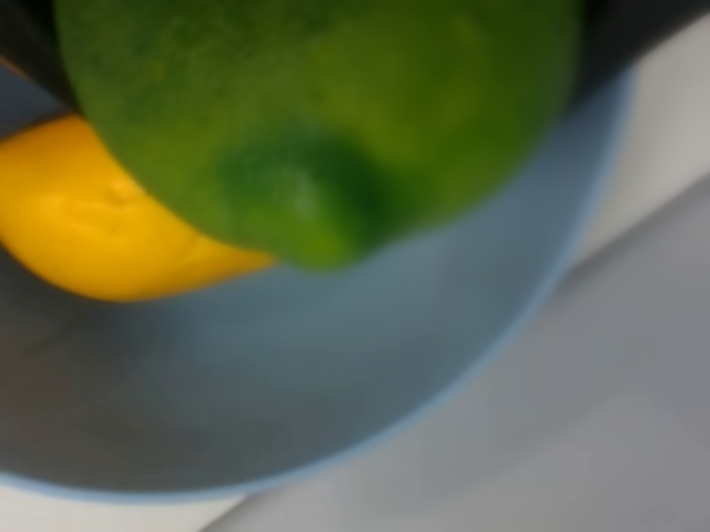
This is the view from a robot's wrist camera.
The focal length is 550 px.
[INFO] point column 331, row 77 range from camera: 0.058 meters.
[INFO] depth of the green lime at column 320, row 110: 0.060 meters.
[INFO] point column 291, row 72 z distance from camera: 0.058 meters.
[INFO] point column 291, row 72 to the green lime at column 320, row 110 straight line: 0.005 meters.
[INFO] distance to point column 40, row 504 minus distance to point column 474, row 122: 0.194 meters.
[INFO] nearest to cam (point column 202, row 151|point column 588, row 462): Point column 202, row 151.
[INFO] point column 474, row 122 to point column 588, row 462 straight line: 0.133 meters.
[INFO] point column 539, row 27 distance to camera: 0.065 meters.
